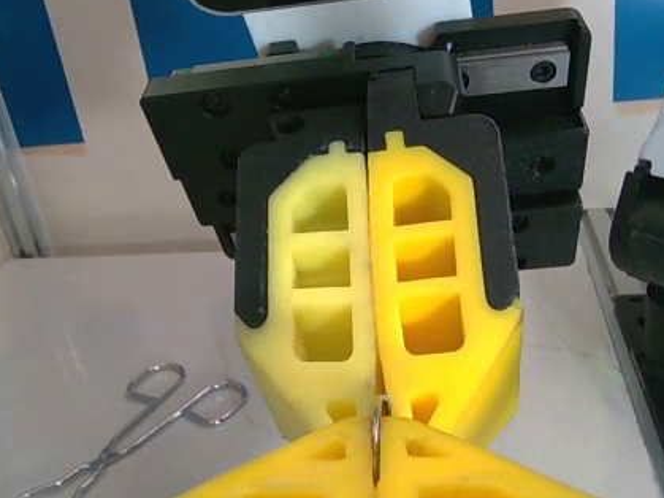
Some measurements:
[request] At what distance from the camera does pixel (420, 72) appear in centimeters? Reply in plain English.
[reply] Maybe 12.7 cm.
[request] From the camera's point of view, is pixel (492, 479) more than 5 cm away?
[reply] Yes
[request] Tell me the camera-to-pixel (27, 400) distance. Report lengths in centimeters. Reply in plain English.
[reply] Somewhere near 52.7 cm.
